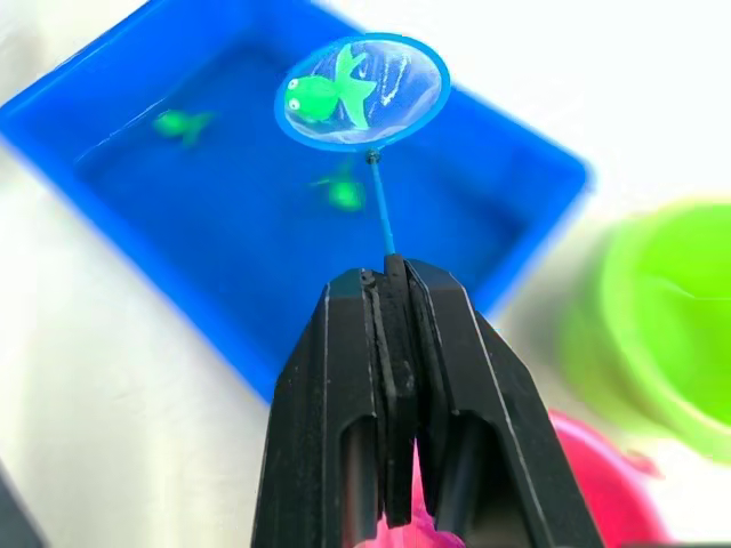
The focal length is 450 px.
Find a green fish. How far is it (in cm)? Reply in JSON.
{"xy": [313, 97], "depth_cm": 19.6}
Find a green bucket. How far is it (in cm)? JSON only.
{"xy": [615, 345], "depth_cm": 17.9}
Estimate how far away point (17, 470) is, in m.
0.251
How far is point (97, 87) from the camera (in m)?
0.278
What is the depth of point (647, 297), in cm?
24.0
